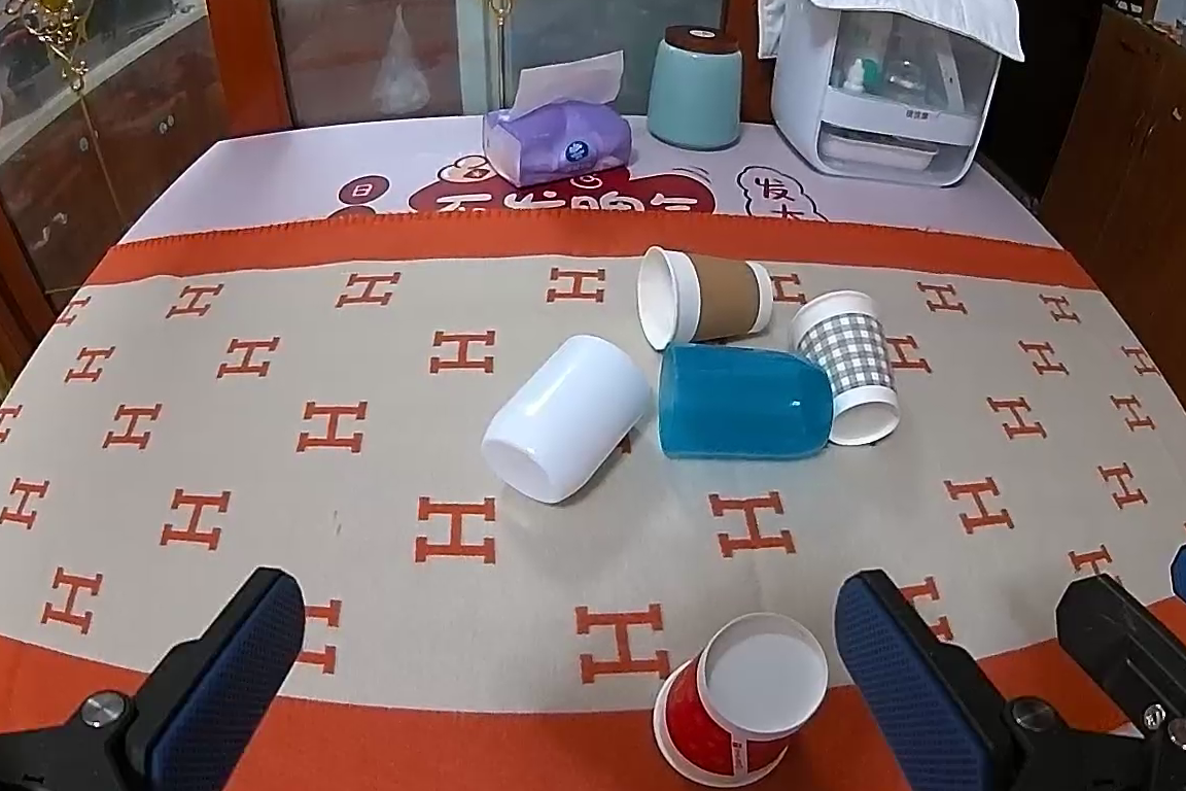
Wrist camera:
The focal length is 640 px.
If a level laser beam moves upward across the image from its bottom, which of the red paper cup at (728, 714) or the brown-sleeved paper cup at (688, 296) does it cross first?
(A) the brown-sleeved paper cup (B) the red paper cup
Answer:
(B)
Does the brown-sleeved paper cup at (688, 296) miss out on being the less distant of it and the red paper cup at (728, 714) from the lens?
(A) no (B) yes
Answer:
(B)
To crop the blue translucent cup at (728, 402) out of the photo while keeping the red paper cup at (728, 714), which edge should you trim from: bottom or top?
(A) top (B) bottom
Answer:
(A)
